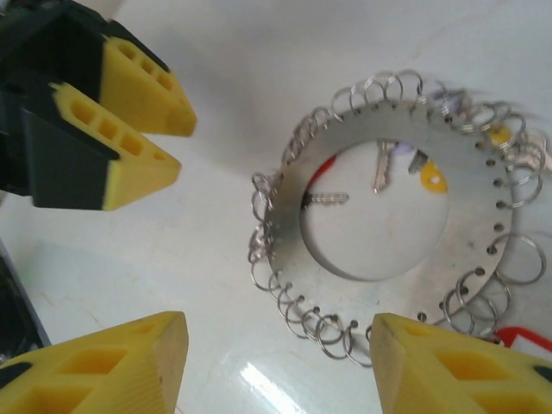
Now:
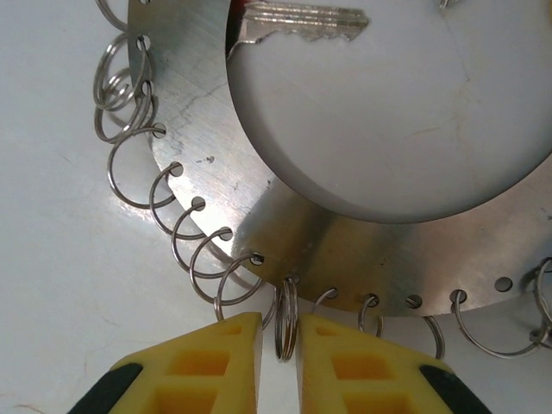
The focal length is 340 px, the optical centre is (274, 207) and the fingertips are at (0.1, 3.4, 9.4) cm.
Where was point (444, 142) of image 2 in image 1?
[385, 241]
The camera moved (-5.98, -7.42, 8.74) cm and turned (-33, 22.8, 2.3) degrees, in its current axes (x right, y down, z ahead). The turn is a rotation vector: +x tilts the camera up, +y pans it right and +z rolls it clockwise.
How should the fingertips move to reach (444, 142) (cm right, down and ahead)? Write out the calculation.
Same point in image 1: (385, 241)
Lens distortion: small
With the camera's turn undone = (385, 241) rotated by (33, -22.8, -2.3) degrees = (244, 30)
Disparity in x = 244 − 444 = -200 px
Pixels from centre = 244 − 274 = -30 px
Depth = (focal length × move right − pixels from centre × move ahead) / disparity = (340 × (-5.98) − (-30) × 8.74) / (-200) = (-2033.2 − (-262.2)) / (-200) = -1771 / (-200) = 8.9 cm
Right of the camera = (x − centre x) × depth / focal length = (444 − 274) × 8.9 / 340 = 4.5 cm
Down from the camera = (y − centre y) × depth / focal length = (142 − 207) × 8.9 / 340 = -1.7 cm
Offset = (right, down, depth) − fingertips = (4.5, -1.7, 8.9) − (0.1, 3.4, 9.4) = (4.4, -5.1, -0.5) cm
Between the fingers? no
